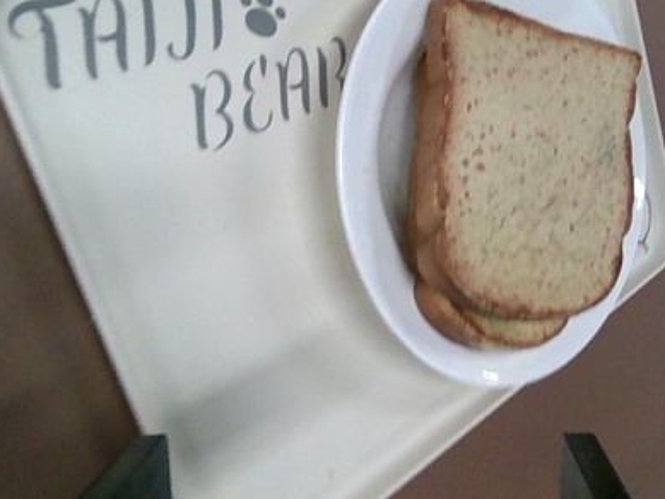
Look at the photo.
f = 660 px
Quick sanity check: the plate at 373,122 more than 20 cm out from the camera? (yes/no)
Yes
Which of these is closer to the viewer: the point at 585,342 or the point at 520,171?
The point at 520,171
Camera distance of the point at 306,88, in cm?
29.8 cm
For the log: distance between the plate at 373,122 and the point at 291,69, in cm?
4.5 cm
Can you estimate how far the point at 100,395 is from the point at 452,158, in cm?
16.6 cm
